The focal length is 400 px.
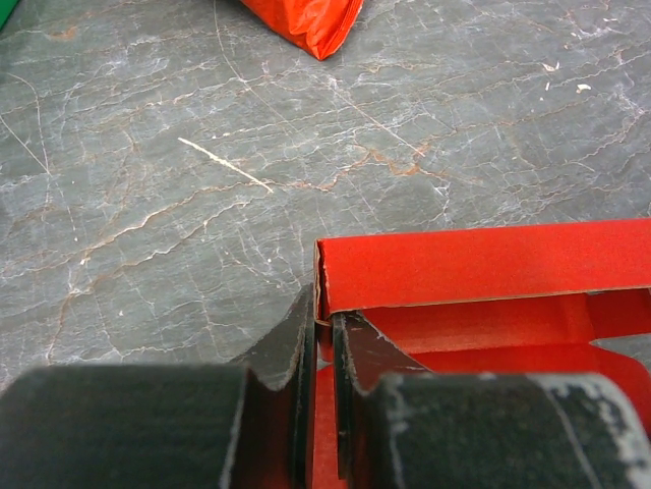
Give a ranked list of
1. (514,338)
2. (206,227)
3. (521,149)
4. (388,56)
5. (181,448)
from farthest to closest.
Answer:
(388,56), (521,149), (206,227), (514,338), (181,448)

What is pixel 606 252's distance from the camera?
0.112 meters

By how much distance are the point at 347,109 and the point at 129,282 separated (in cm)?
15.7

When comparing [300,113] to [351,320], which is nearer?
[351,320]

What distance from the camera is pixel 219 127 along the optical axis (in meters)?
0.238

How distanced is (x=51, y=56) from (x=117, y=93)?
0.205ft

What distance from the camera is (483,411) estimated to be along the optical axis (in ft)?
0.104

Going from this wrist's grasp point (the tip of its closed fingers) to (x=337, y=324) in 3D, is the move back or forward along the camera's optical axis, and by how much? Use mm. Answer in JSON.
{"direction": "back", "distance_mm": 41}

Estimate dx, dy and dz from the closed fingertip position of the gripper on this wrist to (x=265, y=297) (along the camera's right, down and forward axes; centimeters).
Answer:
(-2.9, 0.6, 4.2)

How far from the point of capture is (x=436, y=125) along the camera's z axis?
239mm

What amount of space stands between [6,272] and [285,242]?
140 millimetres

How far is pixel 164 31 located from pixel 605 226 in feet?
0.959

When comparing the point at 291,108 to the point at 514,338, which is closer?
the point at 514,338

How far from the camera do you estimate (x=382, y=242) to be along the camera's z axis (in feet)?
0.378

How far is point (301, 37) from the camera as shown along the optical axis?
0.260m

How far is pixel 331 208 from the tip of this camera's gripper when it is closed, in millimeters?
75

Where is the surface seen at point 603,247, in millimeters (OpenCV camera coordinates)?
(78, 0, 113)

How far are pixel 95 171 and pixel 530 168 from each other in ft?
0.810

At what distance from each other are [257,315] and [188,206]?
7.3 centimetres

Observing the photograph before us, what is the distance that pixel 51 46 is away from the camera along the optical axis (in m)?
0.269

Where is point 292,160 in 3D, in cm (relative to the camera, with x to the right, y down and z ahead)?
(-2.2, -4.8, 22.7)

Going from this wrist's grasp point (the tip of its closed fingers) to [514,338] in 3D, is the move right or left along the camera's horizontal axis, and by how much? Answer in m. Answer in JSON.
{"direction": "right", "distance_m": 0.082}

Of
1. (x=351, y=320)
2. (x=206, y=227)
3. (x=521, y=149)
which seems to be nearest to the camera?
(x=351, y=320)

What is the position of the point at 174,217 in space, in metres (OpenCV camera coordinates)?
(-0.083, -0.015, 0.211)

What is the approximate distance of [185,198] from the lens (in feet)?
0.709

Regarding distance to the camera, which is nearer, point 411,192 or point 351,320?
point 351,320

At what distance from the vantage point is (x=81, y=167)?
0.739ft
